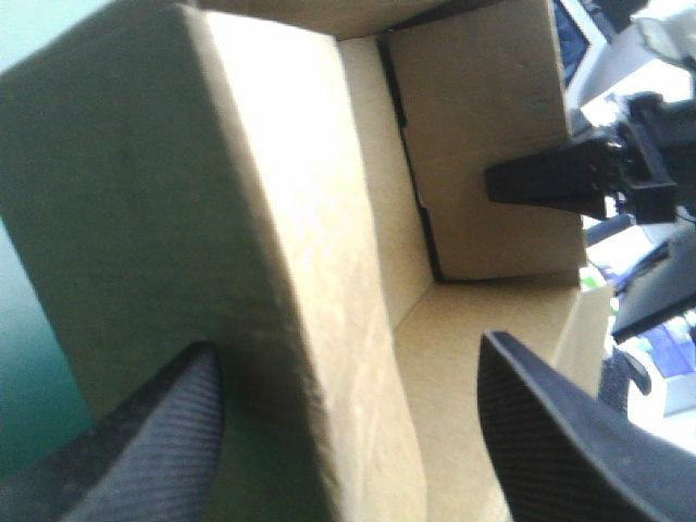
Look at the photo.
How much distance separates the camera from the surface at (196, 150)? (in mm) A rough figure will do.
Approximately 105 mm.
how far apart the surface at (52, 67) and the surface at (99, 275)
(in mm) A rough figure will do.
Approximately 49 mm.
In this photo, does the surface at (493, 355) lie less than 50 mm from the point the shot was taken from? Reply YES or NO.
NO.
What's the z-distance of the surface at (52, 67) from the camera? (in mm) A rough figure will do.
Approximately 113 mm.
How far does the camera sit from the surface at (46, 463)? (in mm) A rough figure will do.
Approximately 73 mm.
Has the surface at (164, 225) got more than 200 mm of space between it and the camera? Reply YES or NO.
NO.
